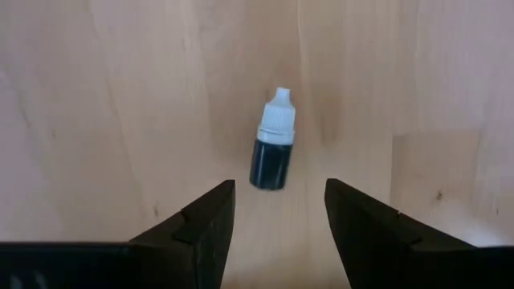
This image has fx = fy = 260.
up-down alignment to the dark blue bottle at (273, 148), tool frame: up: 1.5 centimetres
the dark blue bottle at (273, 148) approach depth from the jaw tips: 1.5 centimetres
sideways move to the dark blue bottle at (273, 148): left: 0.4 centimetres
